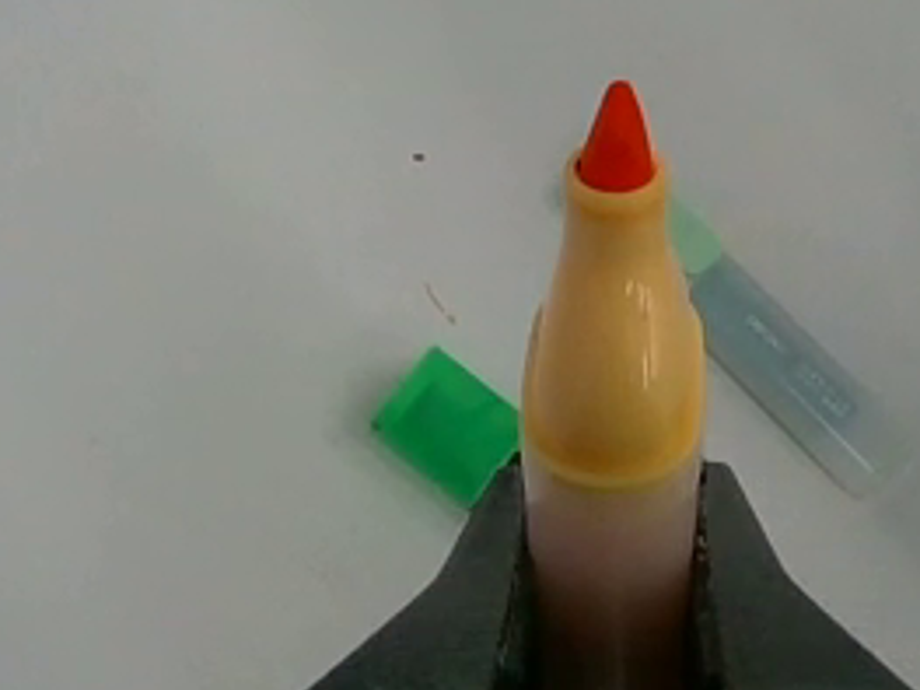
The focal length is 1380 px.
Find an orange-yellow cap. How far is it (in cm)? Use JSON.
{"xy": [613, 373], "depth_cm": 9.9}
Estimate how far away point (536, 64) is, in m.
0.40
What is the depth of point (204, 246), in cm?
34.1
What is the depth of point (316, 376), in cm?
33.3
